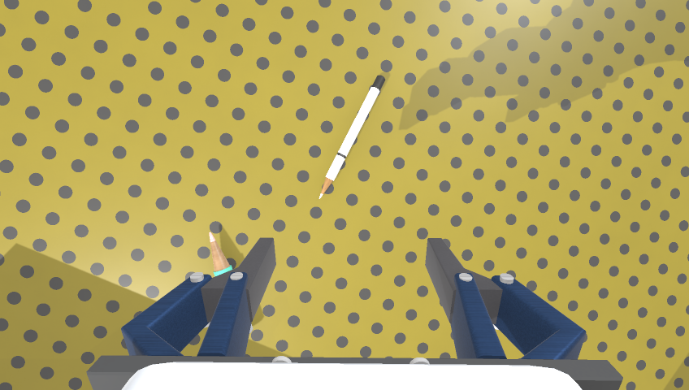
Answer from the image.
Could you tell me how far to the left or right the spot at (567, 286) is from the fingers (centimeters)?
It comes to 20.6 cm to the right.
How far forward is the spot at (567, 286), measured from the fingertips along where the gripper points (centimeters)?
Still 11.4 cm.
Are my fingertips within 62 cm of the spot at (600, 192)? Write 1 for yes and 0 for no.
1
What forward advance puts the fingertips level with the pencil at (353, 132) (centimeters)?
The pencil at (353, 132) is 12.7 cm ahead.
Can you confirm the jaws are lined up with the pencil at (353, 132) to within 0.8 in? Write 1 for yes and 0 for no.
0
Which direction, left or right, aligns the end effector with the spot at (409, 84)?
Right for the spot at (409, 84).
